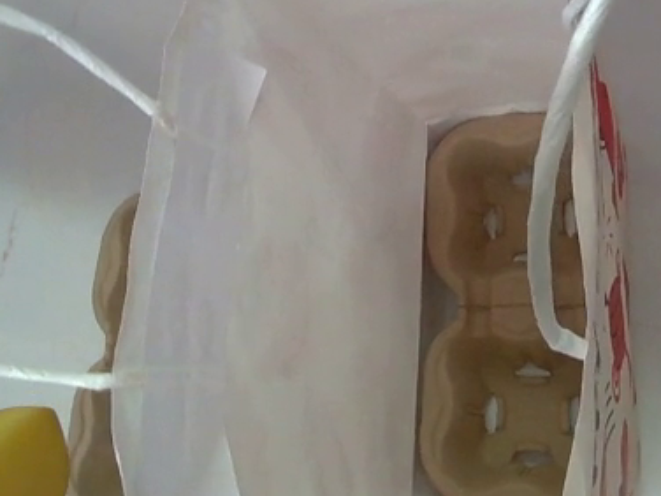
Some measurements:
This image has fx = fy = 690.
Okay, the surface at (464,175) versus the surface at (336,398): which one's closer to the camera?
The surface at (336,398).
Estimate the distance that separates the surface at (387,37) and the surface at (447,380). In mm, please.
185 mm.
The surface at (157,58) closer than the surface at (387,37)?
No.
